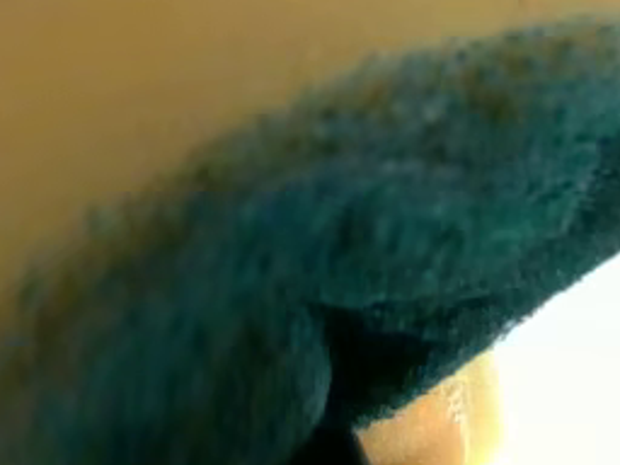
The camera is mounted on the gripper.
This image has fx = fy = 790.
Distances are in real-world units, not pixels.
How long would a straight line from the spot at pixel <526, 27> to the spot at pixel <88, 39> be?
46 millimeters
How far are the spot at pixel <64, 15> and the spot at pixel <599, 15> from each other?
57 millimeters
From where this photo was taken, how far away is the spot at pixel <594, 461>?
145 millimeters
What depth does the camera see the spot at pixel <526, 27> at?
83 millimeters
what depth is the spot at pixel <444, 83> at
81 millimeters
